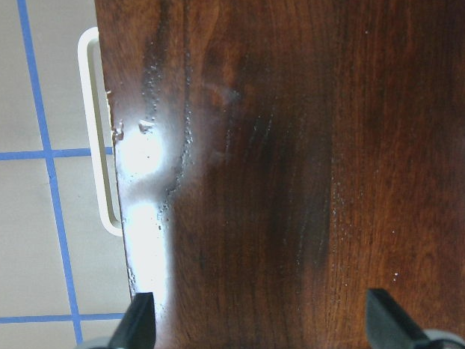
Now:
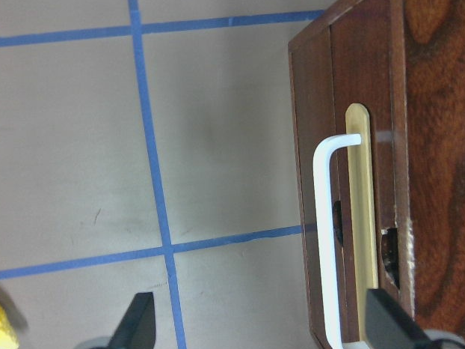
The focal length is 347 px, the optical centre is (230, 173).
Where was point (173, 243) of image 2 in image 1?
[52, 148]
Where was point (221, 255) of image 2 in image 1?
hidden
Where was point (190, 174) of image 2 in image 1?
[66, 86]
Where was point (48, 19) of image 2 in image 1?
out of view
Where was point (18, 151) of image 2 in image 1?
out of view
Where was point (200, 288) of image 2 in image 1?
[78, 192]
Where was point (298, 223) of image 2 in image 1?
hidden
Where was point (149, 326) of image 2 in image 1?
on the gripper
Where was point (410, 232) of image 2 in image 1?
[106, 101]
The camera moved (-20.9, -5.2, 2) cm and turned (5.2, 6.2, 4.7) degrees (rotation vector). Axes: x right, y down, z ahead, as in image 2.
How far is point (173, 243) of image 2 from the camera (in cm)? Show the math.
Same point in image 1: (52, 148)
Lens distortion: small
With the camera's turn undone = (52, 148) rotated by (-5.2, -6.2, -4.7) degrees = (1, 196)
Shift in x = 1 - 173 = -172 px
Pixels from centre = 1 - 230 = -229 px
Depth = (focal length * move right - pixels from centre * move ahead) / shift = (347 * (-20.9) - (-229) * 2) / (-172) = (-7252.3 - (-458)) / (-172) = -6794.3 / (-172) = 39.5 cm
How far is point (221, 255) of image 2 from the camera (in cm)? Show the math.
Same point in image 1: hidden, so can't triangulate
Estimated depth ≈ 40.7 cm
